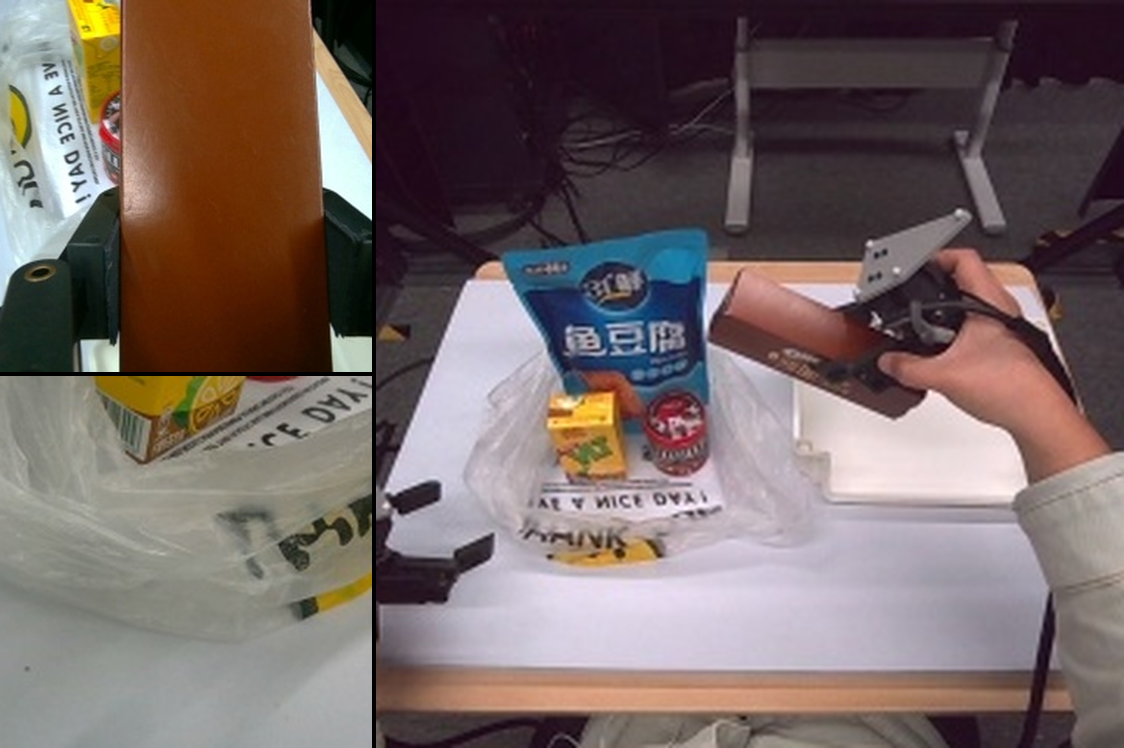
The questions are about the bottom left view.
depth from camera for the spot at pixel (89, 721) approx. 0.137 meters
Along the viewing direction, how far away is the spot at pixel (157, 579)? approx. 0.136 meters
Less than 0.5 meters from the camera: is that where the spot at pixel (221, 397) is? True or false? true
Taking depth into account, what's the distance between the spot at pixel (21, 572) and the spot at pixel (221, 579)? approx. 0.058 meters
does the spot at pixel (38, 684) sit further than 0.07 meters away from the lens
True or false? true
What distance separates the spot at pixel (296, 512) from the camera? approx. 0.148 meters
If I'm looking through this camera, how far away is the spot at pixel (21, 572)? approx. 0.145 meters
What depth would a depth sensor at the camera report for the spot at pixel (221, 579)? approx. 0.140 meters
